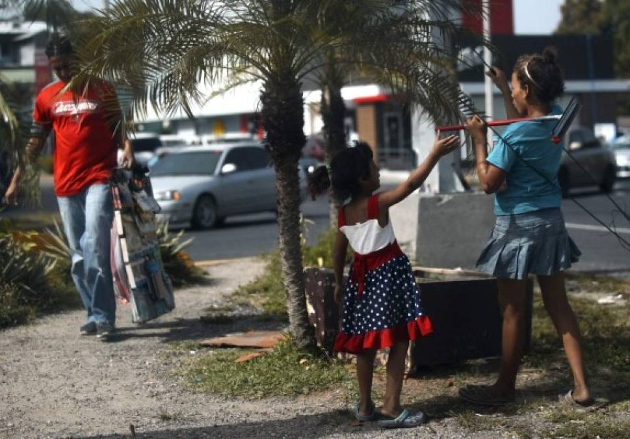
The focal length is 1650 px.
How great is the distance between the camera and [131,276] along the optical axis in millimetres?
11818

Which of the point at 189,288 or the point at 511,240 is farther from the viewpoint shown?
the point at 189,288

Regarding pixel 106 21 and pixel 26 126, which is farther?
pixel 26 126

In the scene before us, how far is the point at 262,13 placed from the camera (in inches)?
395

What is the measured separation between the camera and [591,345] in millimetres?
10910

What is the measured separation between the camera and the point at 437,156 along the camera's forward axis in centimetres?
805

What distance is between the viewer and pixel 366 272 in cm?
842

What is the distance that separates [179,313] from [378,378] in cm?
424

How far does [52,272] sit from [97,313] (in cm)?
338

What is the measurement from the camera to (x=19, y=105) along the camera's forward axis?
48.0ft

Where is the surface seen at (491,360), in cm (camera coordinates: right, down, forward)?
(112, 89, 1049)

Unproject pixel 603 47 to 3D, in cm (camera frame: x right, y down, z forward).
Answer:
(1227, -731, 7052)

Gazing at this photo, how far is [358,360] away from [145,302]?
3.85m

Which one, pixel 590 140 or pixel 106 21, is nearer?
pixel 106 21

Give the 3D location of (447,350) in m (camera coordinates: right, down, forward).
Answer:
(0.79, 0.79, 9.92)

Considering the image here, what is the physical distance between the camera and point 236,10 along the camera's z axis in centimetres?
1014

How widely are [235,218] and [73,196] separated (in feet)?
72.3

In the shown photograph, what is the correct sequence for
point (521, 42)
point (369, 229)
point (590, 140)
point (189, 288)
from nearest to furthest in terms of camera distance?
point (369, 229) < point (189, 288) < point (590, 140) < point (521, 42)

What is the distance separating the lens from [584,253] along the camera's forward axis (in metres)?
20.4

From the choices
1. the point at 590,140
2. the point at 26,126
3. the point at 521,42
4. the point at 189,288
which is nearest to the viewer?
the point at 26,126

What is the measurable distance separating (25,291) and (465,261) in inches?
185

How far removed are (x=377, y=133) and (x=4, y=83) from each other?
197ft

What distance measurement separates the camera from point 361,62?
10977mm
